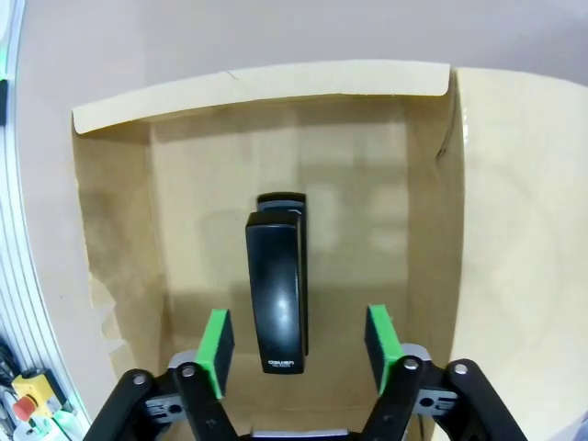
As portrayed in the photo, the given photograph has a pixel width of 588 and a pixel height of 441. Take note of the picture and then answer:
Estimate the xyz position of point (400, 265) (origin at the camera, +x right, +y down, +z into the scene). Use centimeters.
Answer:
(7.4, 2.7, 22.5)

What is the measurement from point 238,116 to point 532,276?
0.199 m

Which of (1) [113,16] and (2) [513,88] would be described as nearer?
(2) [513,88]

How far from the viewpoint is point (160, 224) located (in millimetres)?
228

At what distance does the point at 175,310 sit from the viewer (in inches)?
9.53

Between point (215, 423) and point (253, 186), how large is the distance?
0.164 metres

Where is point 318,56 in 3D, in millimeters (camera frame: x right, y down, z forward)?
(16, -114, 202)

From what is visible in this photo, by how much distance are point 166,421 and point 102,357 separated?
22.4 cm

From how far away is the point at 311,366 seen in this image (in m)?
0.245

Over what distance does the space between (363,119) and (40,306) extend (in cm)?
53.3

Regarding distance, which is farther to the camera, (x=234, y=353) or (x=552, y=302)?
(x=234, y=353)

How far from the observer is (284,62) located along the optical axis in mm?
205

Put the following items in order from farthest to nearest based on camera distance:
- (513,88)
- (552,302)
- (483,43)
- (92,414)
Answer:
1. (92,414)
2. (483,43)
3. (552,302)
4. (513,88)

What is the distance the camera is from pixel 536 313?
0.139 metres

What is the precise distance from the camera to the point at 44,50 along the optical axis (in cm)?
20.8

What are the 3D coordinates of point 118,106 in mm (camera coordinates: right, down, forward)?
(-81, -55, 131)

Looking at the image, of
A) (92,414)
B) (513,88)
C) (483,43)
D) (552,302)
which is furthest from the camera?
(92,414)

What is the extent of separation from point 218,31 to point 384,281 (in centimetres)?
21.3

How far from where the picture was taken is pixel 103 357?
0.856 ft

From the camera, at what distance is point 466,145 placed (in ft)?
0.410

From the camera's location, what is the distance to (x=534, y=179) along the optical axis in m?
0.125

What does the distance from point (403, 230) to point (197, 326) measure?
170 mm

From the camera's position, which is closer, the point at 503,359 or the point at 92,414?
the point at 503,359
